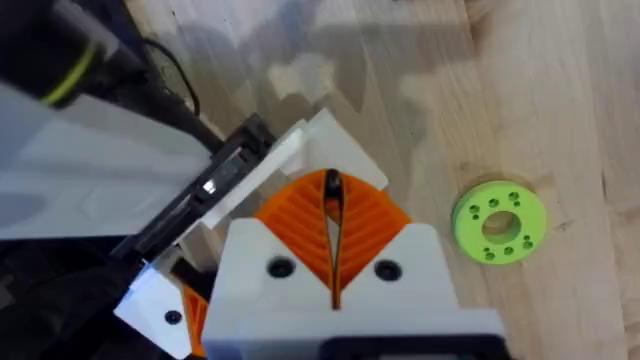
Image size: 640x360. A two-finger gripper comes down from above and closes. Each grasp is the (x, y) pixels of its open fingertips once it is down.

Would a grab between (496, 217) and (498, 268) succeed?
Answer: Yes

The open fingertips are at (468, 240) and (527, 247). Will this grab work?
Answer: No

